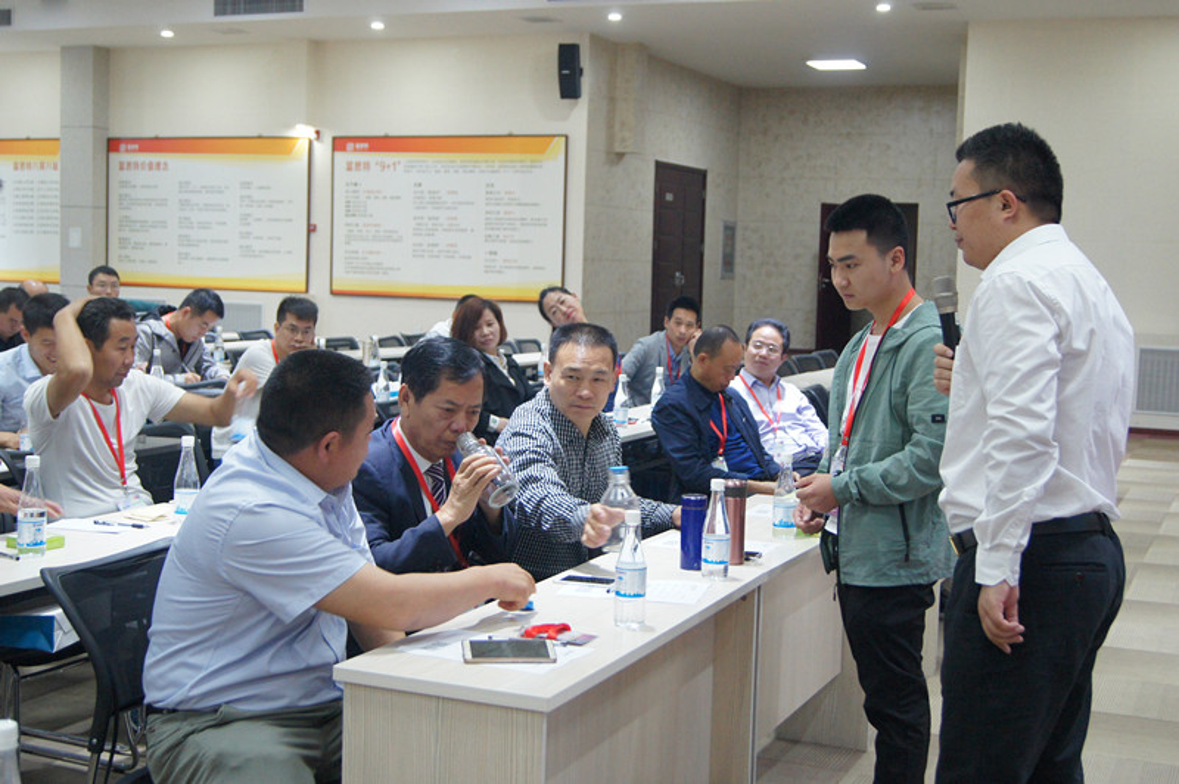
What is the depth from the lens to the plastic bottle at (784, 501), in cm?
405.7
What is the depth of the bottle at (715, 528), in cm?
337.0
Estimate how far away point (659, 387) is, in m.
7.320
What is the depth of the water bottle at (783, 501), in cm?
405.7
